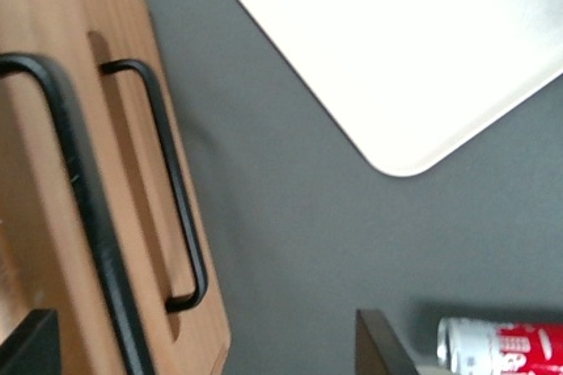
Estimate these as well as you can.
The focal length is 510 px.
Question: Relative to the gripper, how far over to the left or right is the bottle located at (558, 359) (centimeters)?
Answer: About 25.7 centimeters right, I think.

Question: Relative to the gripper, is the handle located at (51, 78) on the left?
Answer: Yes

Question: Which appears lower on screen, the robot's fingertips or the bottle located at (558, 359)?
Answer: In the picture, the bottle located at (558, 359) appears lower than the robot's fingertips.

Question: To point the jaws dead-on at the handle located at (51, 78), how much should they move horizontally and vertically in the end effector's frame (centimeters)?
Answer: It's 5.3 centimeters left and 7.3 centimeters up.

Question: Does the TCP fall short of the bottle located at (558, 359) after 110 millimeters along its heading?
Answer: Yes

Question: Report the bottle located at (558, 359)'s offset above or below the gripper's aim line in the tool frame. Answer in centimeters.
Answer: You'd move 14.0 centimeters down.

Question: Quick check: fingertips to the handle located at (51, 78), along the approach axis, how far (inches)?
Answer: 1.1 inches forward.

